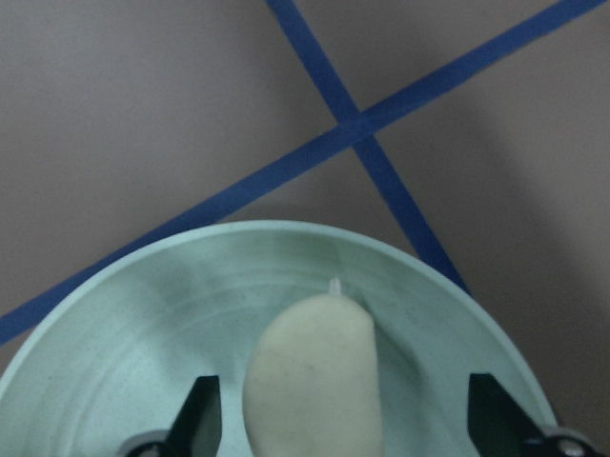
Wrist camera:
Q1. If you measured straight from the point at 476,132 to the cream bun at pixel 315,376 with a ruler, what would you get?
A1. 11.4 centimeters

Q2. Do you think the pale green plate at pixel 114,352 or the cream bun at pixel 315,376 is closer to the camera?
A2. the cream bun

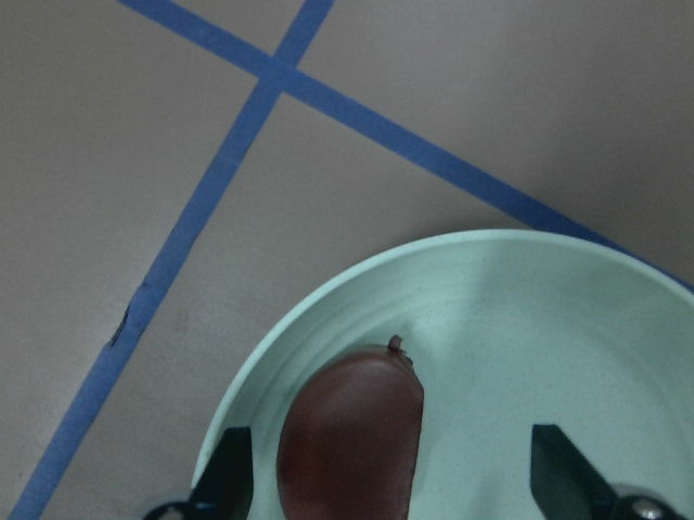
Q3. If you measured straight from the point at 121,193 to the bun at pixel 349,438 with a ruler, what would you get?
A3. 12.2 centimeters

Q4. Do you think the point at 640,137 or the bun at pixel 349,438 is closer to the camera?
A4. the bun at pixel 349,438

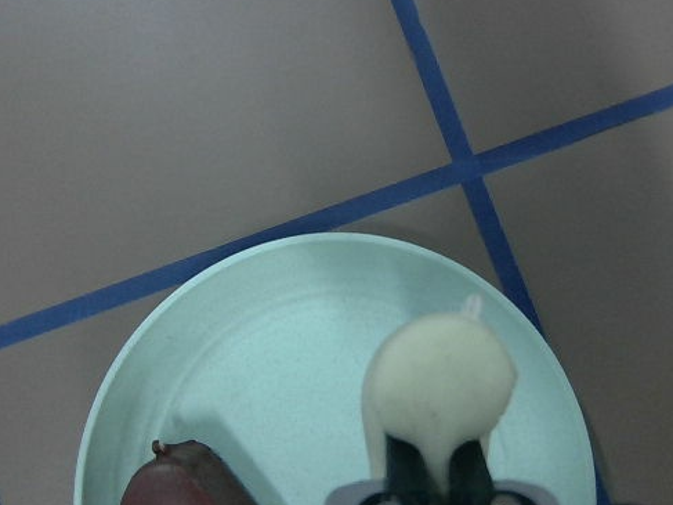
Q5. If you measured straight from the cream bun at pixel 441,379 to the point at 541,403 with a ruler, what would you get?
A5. 13.8 centimeters

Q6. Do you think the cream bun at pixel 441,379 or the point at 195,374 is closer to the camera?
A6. the cream bun at pixel 441,379

